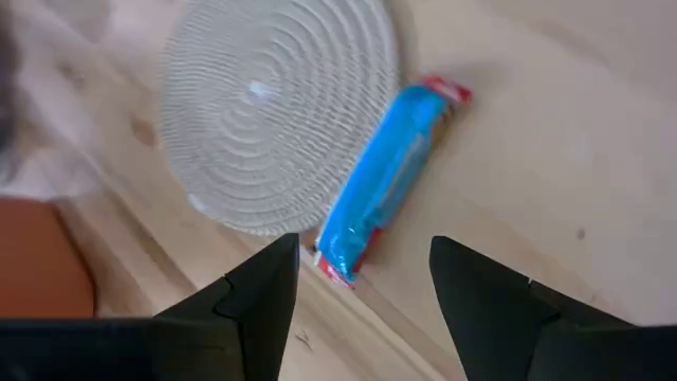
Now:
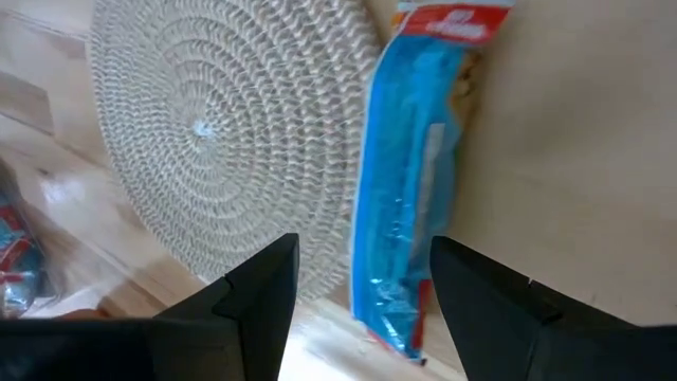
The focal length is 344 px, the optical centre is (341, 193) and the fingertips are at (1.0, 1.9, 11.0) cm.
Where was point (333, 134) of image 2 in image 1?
[353, 125]
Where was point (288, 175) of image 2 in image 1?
[309, 139]
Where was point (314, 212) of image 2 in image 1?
[317, 169]
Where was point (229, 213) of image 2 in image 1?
[247, 153]
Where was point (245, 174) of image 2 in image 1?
[276, 129]
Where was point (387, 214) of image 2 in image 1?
[366, 191]
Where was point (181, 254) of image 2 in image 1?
[183, 173]
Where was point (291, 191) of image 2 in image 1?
[306, 150]
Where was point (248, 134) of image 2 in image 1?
[292, 104]
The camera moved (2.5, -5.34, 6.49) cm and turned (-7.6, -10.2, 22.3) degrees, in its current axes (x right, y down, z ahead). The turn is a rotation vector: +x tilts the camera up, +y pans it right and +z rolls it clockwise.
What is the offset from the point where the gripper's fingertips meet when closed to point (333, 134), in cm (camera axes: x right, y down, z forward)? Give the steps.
Match in image 1: (353, 125)
Lens distortion: small
Without the rotation = (353, 125) rotated by (7.6, 10.2, -22.3) degrees = (378, 64)
Parallax in y = 64 - 134 = -70 px
Pixels from centre = 64 - 193 = -129 px
Depth = (focal length * move down - pixels from centre * move ahead) / parallax = (344 * (-5.34) - (-129) * 6.49) / (-70) = (-1836.96 - (-837.21)) / (-70) = -999.75 / (-70) = 14.3 cm
Right of the camera = (x - centre x) * depth / focal length = (333 - 341) * 14.3 / 344 = -0.3 cm
Down from the camera = (y - centre y) * depth / focal length = (134 - 193) * 14.3 / 344 = -2.5 cm
From the fingertips = (right, down, depth) - fingertips = (-0.3, -2.5, 14.3) - (1.0, 1.9, 11.0) = (-1.3, -4.4, 3.3) cm
If I closed now, would that point be between the fingertips? no
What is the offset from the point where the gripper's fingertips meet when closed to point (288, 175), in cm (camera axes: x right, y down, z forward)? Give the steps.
Match in image 1: (309, 139)
Lens distortion: small
Without the rotation = (309, 139) rotated by (7.6, 10.2, -22.3) degrees = (341, 97)
Parallax in y = 97 - 175 = -78 px
Pixels from centre = 97 - 193 = -96 px
Depth = (focal length * move down - pixels from centre * move ahead) / parallax = (344 * (-5.34) - (-96) * 6.49) / (-78) = (-1836.96 - (-623.04)) / (-78) = -1213.92 / (-78) = 15.6 cm
Right of the camera = (x - centre x) * depth / focal length = (288 - 341) * 15.6 / 344 = -2.4 cm
Down from the camera = (y - centre y) * depth / focal length = (175 - 193) * 15.6 / 344 = -0.8 cm
From the fingertips = (right, down, depth) - fingertips = (-2.4, -0.8, 15.6) - (1.0, 1.9, 11.0) = (-3.4, -2.7, 4.6) cm
If I closed now, would that point be between the fingertips? no
